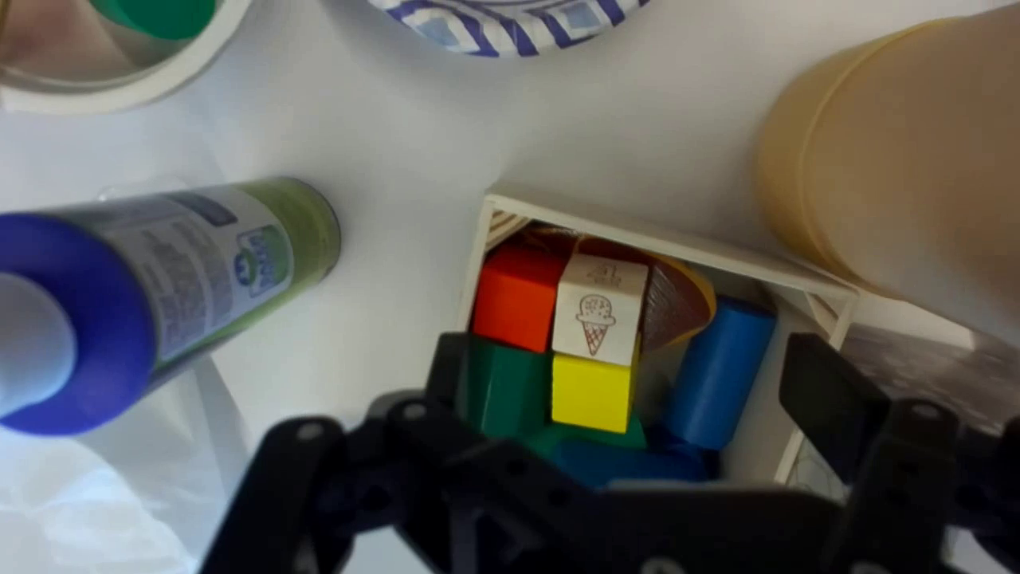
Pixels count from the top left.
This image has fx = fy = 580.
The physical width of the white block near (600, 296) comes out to 3 cm.
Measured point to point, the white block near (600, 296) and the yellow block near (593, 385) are 4 cm apart.
